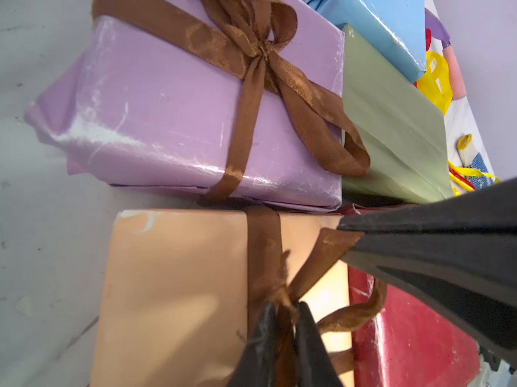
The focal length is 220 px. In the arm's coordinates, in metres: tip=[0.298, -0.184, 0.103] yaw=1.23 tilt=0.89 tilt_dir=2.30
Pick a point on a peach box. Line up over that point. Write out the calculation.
Peach box: pixel (172, 284)
Going straight down, the gripper lands at: (289, 313)
Gap right in the image ~ -0.046 m
Gap up in the image ~ 0.012 m
Image right, in the arm's axes = (cos(yaw), sin(yaw)) = (cos(1.23), sin(1.23)) = (0.334, 0.942)
Image up, in the arm's axes = (-sin(yaw), cos(yaw)) = (-0.942, 0.334)
Move = gap right * image right + gap up * image up = -0.046 * (0.334, 0.942) + 0.012 * (-0.942, 0.334) = (-0.027, -0.039) m
Goal = tip + move = (0.298, -0.184) + (-0.027, -0.039) = (0.271, -0.223) m
Distance to move = sqrt((-0.027)**2 + (-0.039)**2) = 0.047 m
Lined up already (within 0.02 m)? 0.047 >= 0.02, so no
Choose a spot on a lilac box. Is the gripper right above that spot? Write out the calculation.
Lilac box: pixel (172, 116)
Going straight down, the gripper lands at: (289, 313)
Gap right in the image ~ -0.055 m
Gap up in the image ~ 0.076 m
Image right, in the arm's axes = (cos(yaw), sin(yaw)) = (cos(1.23), sin(1.23)) = (0.334, 0.942)
Image up, in the arm's axes = (-sin(yaw), cos(yaw)) = (-0.942, 0.334)
Move = gap right * image right + gap up * image up = -0.055 * (0.334, 0.942) + 0.076 * (-0.942, 0.334) = (-0.090, -0.026) m
Goal = tip + move = (0.298, -0.184) + (-0.090, -0.026) = (0.208, -0.210) m
Distance to move = sqrt((-0.090)**2 + (-0.026)**2) = 0.094 m
Lined up (within 0.02 m)? 0.094 >= 0.02, so no
